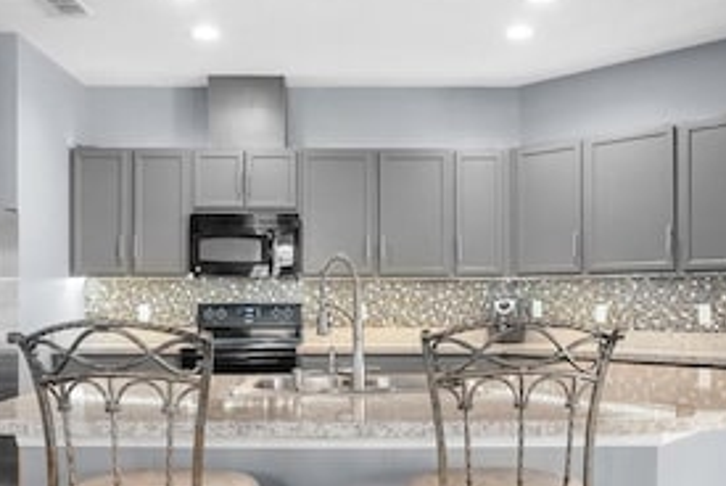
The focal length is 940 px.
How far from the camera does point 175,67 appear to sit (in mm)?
6035

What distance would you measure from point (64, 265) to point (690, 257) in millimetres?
3805

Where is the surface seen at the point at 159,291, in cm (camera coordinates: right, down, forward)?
(-137, 34, 636)

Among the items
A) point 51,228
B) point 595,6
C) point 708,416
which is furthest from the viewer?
point 51,228

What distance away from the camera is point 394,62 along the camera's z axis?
231 inches

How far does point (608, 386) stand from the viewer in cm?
289

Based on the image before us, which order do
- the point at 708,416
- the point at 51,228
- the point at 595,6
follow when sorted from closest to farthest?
the point at 708,416
the point at 595,6
the point at 51,228

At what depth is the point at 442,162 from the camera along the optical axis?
6.17 metres

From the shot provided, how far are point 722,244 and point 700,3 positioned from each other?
1.27 meters

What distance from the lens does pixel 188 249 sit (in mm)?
6074

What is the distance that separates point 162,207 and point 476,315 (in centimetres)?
221

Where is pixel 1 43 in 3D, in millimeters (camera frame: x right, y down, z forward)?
(-1995, -1093, 5306)

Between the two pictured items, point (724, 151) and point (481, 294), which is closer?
point (724, 151)

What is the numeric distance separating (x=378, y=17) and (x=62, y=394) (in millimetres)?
3405

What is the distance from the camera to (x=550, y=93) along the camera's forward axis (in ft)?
20.7

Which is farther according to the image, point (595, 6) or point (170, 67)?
point (170, 67)

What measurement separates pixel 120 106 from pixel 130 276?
1.18 m

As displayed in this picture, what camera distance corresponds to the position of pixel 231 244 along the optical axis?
6.08m

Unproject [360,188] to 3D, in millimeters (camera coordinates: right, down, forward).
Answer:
(-15, -346, 6173)

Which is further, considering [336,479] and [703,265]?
[703,265]

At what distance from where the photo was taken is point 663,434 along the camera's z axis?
7.47 feet

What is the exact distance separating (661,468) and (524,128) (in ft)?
13.6

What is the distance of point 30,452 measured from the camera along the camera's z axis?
2.58 meters
